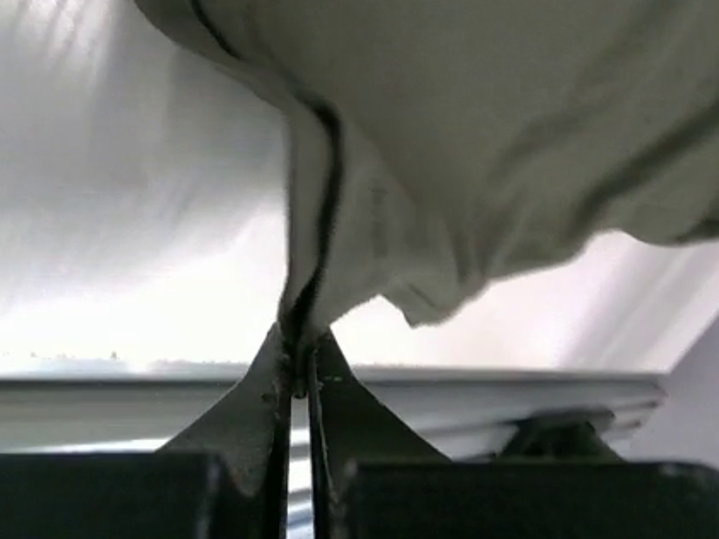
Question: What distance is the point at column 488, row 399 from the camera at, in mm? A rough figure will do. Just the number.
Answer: 396

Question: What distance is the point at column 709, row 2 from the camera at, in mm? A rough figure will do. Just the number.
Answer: 247

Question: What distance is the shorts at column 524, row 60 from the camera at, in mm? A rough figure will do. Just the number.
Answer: 211

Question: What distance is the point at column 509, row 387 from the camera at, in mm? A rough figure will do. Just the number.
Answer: 411

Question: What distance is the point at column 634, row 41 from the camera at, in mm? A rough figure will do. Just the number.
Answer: 237

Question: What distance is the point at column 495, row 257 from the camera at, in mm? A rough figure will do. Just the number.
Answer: 285

